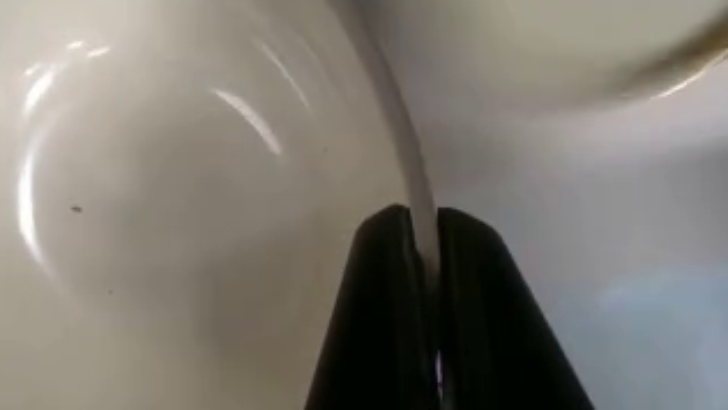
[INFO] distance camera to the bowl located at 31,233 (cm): 17.3
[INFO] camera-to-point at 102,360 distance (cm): 16.8
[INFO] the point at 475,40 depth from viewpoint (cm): 27.6
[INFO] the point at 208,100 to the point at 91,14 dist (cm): 3.0
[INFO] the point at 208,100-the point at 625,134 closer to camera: point at 208,100
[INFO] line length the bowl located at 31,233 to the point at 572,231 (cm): 39.7
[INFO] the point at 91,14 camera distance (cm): 16.0
